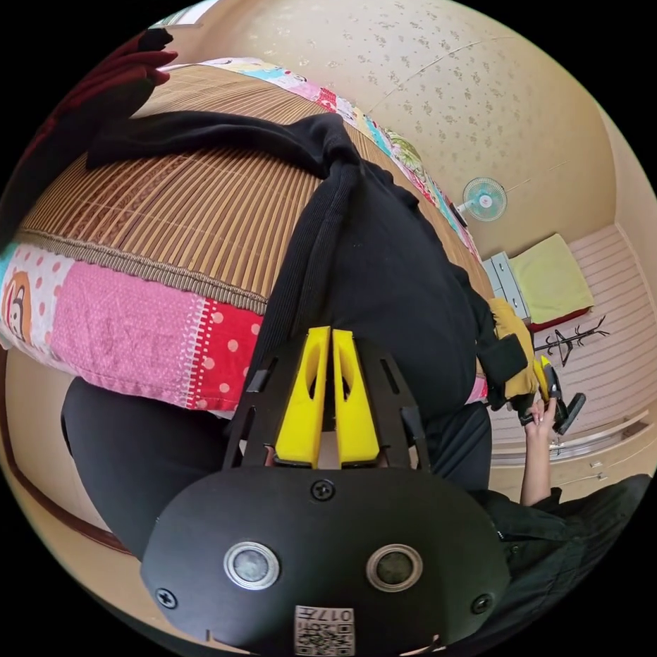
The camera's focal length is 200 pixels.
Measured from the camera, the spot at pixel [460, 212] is 1364 mm away.
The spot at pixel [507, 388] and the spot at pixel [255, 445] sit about 743 mm from each other.
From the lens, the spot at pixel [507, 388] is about 465 mm away.
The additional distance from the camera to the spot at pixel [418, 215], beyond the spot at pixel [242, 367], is 319 mm.
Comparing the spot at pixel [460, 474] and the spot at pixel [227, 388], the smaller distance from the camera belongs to the spot at pixel [227, 388].
